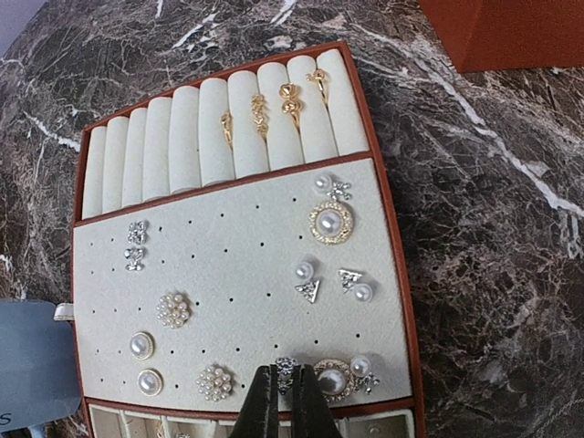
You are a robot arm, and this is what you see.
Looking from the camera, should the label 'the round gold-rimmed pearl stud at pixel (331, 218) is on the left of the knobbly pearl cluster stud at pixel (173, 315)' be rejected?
yes

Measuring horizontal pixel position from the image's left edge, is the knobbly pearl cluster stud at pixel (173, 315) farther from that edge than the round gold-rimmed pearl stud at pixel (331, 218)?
no

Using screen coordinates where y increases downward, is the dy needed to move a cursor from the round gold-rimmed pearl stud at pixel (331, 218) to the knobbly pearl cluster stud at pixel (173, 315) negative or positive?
positive

